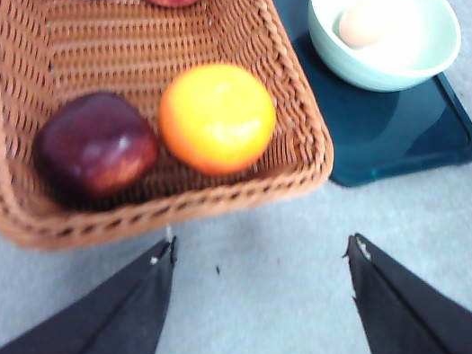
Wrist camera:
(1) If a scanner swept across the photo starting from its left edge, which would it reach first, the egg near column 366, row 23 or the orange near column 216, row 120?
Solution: The orange
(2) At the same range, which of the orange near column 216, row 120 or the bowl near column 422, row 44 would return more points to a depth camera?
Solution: The bowl
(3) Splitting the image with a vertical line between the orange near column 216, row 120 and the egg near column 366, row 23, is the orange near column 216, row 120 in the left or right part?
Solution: Left
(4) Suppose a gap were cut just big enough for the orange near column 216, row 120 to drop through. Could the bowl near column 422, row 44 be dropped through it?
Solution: No
